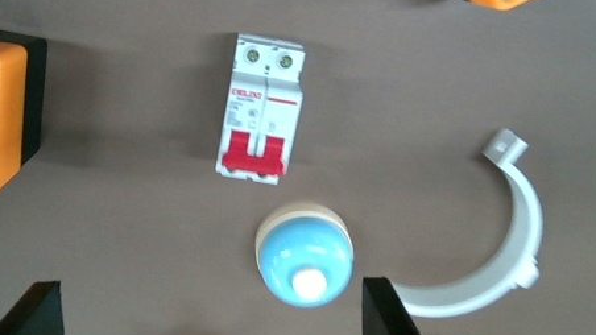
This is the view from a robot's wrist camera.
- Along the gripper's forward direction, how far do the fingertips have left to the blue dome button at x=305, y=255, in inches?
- 5.5 in more.
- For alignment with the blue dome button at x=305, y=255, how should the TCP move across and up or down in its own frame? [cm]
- It's 4.8 cm right and 5.0 cm down.
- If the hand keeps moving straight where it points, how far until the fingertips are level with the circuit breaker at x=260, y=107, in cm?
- The circuit breaker at x=260, y=107: 9.6 cm.
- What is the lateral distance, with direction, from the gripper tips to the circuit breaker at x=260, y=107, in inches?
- Should be 0.8 in right.
